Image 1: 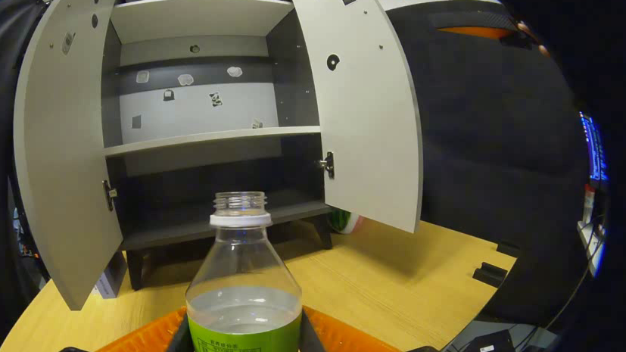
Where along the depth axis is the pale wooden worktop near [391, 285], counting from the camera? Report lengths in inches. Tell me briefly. Roughly 16.4in from the viewpoint.
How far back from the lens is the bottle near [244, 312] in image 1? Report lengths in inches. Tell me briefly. It's about 3.5in away.
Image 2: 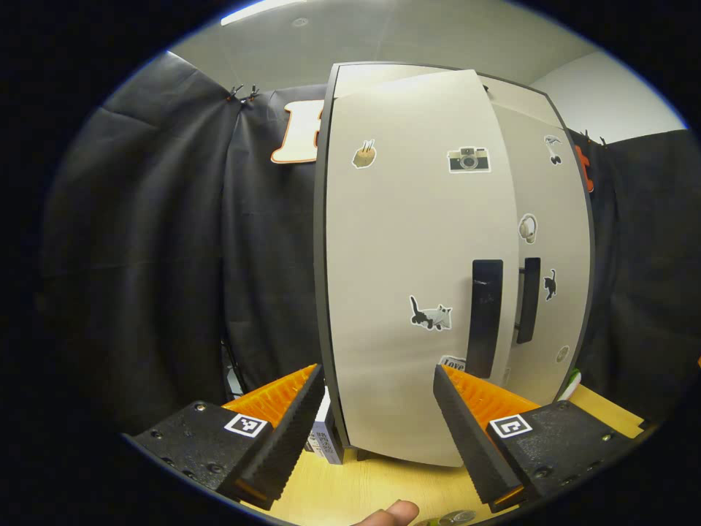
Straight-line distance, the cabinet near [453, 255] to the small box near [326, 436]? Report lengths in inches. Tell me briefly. I get 19.1in.
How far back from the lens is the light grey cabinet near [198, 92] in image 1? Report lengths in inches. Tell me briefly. The camera is 24.7in from the light grey cabinet near [198, 92] in image 1.
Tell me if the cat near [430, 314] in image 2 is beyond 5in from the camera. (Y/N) Y
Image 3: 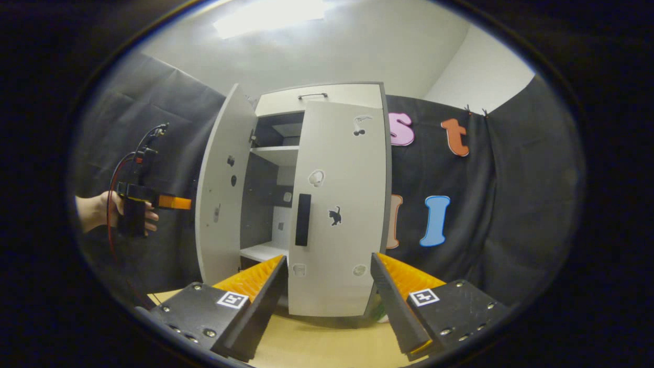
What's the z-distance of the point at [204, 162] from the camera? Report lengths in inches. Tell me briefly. It's 14.6in away.
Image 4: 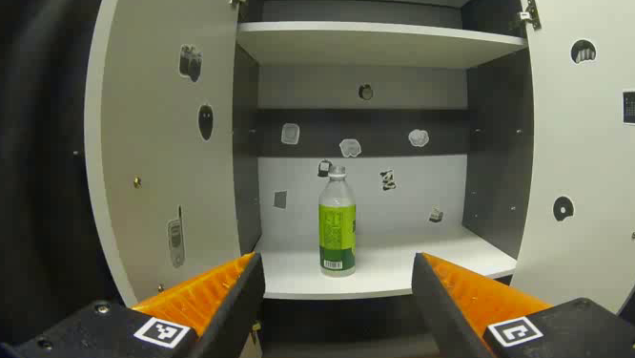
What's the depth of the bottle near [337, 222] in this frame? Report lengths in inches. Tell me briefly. Depth: 18.2in.
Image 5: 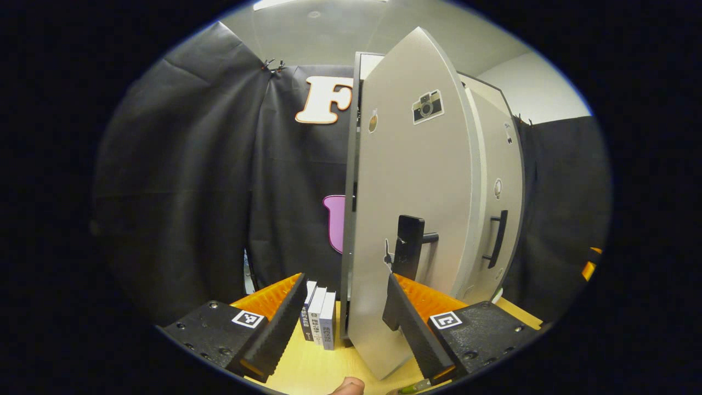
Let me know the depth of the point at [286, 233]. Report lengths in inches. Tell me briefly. Its depth is about 26.7in.
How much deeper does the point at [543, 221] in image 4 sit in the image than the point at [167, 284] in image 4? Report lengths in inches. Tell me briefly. by 6.0in
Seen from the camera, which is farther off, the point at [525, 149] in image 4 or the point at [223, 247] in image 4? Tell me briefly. It's the point at [525, 149] in image 4.
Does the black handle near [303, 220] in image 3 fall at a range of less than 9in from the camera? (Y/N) N
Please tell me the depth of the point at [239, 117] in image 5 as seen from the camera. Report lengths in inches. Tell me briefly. The camera is 18.4in from the point at [239, 117] in image 5.
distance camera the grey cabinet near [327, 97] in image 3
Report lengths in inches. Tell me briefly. The grey cabinet near [327, 97] in image 3 sits about 22.3in away.
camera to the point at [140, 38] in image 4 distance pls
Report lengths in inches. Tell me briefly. I'd estimate 6.1in.
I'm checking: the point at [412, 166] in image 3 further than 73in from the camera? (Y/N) N
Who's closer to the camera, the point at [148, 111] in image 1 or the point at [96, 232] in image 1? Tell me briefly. It's the point at [96, 232] in image 1.
